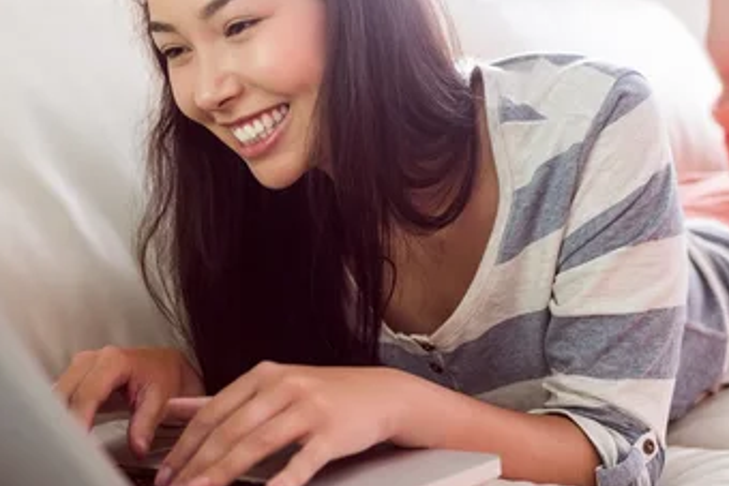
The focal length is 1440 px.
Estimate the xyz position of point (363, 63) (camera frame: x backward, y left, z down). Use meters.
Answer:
(-1.08, 0.00, -0.14)

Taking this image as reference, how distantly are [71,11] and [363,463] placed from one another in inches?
24.0

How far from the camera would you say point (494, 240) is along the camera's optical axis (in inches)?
45.1

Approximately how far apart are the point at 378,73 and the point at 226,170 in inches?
8.0

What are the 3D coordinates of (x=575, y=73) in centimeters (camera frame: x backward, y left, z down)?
(-120, -18, -14)

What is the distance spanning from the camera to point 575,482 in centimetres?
106

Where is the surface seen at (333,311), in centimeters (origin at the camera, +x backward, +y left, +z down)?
(-124, 3, 6)

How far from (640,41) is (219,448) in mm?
1558

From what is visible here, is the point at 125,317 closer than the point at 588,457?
No

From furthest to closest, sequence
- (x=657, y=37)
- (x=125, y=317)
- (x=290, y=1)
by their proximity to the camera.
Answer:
(x=657, y=37) > (x=125, y=317) > (x=290, y=1)

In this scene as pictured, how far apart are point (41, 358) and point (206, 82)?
28 cm

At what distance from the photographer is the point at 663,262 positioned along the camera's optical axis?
112cm

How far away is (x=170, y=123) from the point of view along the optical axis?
4.03ft

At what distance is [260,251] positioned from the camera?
126cm

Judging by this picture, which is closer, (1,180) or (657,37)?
(1,180)

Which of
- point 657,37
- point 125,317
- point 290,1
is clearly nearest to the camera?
point 290,1

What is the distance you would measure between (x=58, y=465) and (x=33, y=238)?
581 millimetres

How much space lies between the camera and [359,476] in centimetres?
87

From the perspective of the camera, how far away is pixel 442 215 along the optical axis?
118 centimetres

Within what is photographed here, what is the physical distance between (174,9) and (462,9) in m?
0.93

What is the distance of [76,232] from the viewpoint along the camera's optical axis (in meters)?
1.22

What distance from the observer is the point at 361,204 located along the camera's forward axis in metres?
1.15
